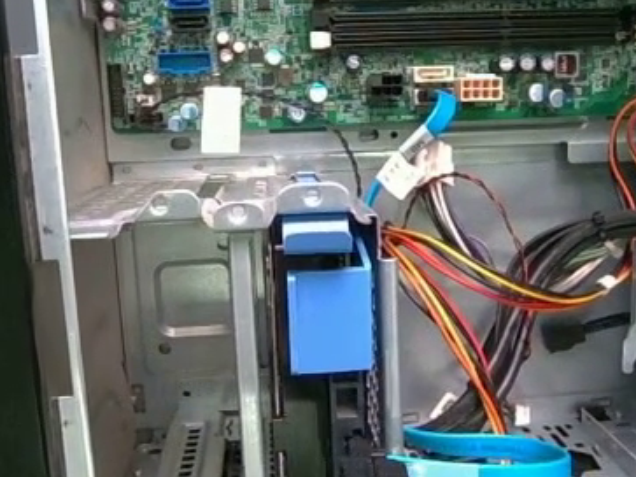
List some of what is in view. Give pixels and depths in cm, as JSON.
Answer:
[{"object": "disk", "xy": [330, 318], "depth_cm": 17.2}]

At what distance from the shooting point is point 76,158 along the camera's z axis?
0.847 ft

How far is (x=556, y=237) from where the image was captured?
288 millimetres

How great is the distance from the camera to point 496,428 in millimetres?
270

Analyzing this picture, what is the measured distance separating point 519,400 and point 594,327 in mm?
53

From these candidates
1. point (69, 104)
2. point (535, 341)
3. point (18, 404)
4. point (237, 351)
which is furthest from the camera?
point (535, 341)

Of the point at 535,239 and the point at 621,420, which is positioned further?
the point at 621,420

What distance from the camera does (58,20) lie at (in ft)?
0.80

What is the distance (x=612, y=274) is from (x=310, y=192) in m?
0.17

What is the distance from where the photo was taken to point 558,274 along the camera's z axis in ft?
0.94

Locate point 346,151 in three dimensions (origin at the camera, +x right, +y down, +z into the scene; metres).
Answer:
(0.013, -0.039, 0.311)

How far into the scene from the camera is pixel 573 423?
0.34 meters

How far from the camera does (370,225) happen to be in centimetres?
18.1

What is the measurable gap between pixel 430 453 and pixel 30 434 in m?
0.13

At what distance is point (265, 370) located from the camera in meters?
0.18

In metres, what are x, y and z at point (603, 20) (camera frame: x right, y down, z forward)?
(0.125, -0.096, 0.298)

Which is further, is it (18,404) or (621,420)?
(621,420)
